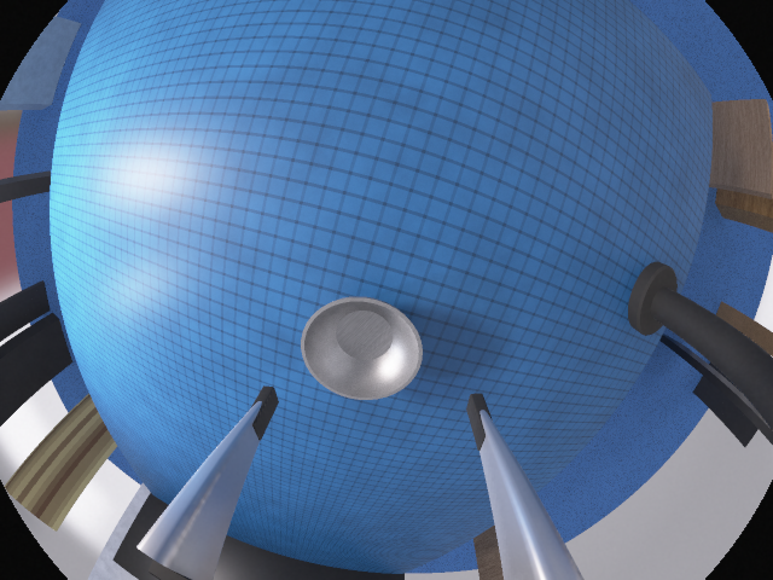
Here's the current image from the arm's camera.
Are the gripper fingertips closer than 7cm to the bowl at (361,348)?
No.
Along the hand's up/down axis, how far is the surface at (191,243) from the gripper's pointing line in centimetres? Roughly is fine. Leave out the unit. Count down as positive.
-5
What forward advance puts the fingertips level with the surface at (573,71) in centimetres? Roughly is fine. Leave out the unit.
12
